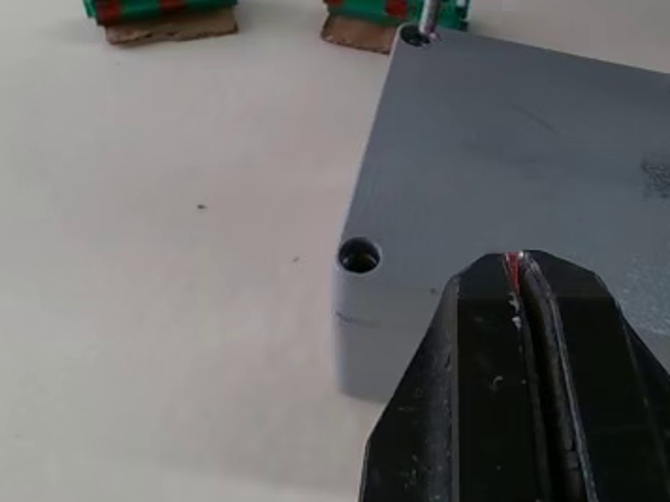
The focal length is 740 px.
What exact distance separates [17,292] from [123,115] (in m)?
0.063

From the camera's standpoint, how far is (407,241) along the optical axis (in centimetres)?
13.2

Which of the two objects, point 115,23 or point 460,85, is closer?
point 460,85

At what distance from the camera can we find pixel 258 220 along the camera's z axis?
0.210m

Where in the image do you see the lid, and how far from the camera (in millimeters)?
[546, 173], 147 millimeters

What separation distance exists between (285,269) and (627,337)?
0.137 metres

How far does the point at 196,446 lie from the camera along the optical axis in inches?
6.91

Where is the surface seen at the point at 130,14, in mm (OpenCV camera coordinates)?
(-64, -76, 244)

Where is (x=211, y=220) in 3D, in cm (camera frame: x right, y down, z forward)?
(-3.3, -0.8, 21.0)

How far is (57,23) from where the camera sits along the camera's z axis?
253 mm

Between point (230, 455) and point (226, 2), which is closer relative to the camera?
point (230, 455)

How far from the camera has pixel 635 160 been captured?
150mm

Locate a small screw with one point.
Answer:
[428,0]

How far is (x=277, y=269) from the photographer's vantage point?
201 mm

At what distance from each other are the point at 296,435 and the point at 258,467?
1.1 centimetres

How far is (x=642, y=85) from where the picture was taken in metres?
0.160

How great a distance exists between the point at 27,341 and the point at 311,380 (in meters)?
0.069

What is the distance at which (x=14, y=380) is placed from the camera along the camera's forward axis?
0.185 m

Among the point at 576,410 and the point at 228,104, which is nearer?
the point at 576,410
